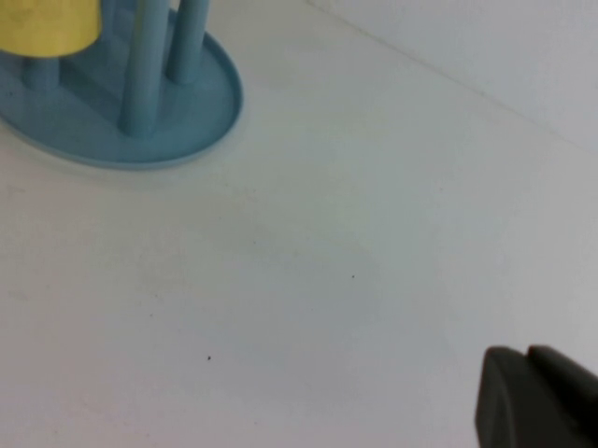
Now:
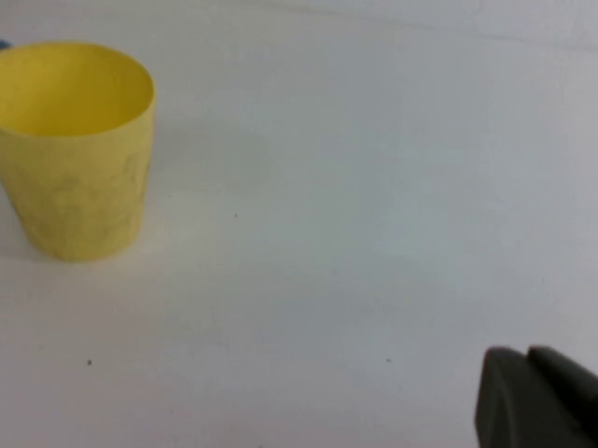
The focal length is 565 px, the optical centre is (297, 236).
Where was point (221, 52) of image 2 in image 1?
[394, 112]
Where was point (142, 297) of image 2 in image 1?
[261, 320]
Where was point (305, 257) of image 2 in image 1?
[398, 336]
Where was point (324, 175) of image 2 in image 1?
[441, 265]
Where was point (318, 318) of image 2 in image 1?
[390, 396]
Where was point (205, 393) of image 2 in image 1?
[283, 422]
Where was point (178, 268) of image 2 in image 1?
[296, 306]
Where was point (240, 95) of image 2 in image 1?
[396, 161]
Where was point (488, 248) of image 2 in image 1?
hidden
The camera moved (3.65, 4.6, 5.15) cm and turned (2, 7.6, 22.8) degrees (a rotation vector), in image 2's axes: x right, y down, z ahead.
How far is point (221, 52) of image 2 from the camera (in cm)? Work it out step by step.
Match in image 1: (394, 112)
Lens distortion: small
Corrected for the turn = (394, 112) rotated by (-2, -7.6, -22.8) degrees = (269, 120)
Shift in y = 120 − 52 = 68 px
Pixels from centre = 120 − 236 = -116 px
Depth = (focal length × move down − pixels from centre × move ahead) / shift = (565 × 4.6 − (-116) × 5.15) / 68 = (2599 − (-597.4)) / 68 = 3196.4 / 68 = 47.0 cm
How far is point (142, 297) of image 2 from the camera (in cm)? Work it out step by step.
Match in image 1: (261, 320)
Lens distortion: small
Corrected for the turn = (261, 320) rotated by (-2, -7.6, -22.8) degrees = (227, 363)
Shift in x = 227 − 142 = 85 px
Pixels from centre = 227 − 297 = -70 px
Depth = (focal length × move right − pixels from centre × move ahead) / shift = (565 × 3.65 − (-70) × 5.15) / 85 = (2062.25 − (-360.5)) / 85 = 2422.75 / 85 = 28.5 cm
